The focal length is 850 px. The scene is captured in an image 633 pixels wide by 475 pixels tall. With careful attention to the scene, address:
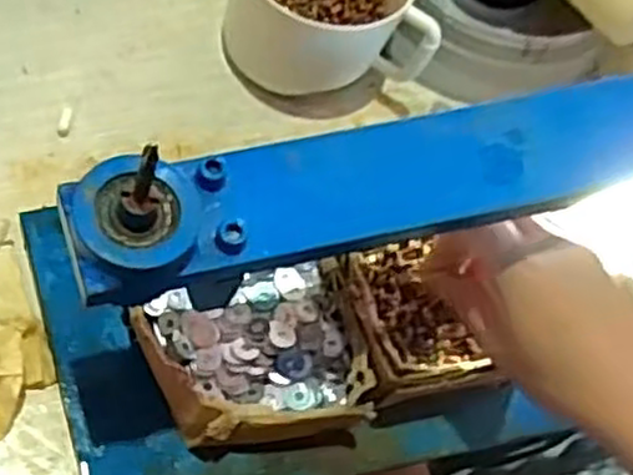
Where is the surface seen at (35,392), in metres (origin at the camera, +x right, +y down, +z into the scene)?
(-0.161, 0.088, 0.466)

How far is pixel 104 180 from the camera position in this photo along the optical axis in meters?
0.324

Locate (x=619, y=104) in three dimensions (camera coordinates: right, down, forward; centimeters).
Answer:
(12.0, -5.3, 42.4)

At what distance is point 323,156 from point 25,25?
30.5cm

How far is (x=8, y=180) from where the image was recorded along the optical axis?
20.72 inches

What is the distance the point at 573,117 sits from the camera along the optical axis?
414mm

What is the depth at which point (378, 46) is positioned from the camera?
60.7 centimetres

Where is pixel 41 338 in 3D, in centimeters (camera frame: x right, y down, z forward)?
(-15.9, 5.7, 47.4)

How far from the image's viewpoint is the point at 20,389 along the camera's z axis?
0.446 m

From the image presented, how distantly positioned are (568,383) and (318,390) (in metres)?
0.120

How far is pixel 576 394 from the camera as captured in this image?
43.0 centimetres

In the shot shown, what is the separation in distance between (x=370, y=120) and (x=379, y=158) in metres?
0.237

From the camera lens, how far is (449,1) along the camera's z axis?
66.4cm

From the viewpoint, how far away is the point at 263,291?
497 mm

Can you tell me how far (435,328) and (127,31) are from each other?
292 millimetres

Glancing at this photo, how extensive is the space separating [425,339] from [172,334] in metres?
0.140

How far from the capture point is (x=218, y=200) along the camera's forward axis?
35.1 centimetres
